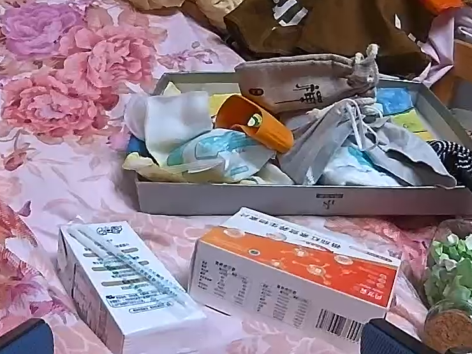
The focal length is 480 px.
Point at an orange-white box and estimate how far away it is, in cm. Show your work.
Position in the image: (295, 279)
Opposite edges: (195, 246), (389, 307)
Apparent size = √((389 - 195)² + (307 - 246)²) = 203 px
Actual size ≈ 12.6 cm
Depth = focal length × actual size / apparent size = 480 × 12.6 / 203 = 29.8 cm
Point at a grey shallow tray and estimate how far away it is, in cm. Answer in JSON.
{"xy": [320, 201], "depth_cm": 41.1}
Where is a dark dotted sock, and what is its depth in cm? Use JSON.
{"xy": [464, 161], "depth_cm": 41.6}
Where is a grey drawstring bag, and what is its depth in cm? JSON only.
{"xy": [336, 145], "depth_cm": 42.7}
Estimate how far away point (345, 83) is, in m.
0.448
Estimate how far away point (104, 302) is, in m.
0.250
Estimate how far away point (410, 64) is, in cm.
60.4
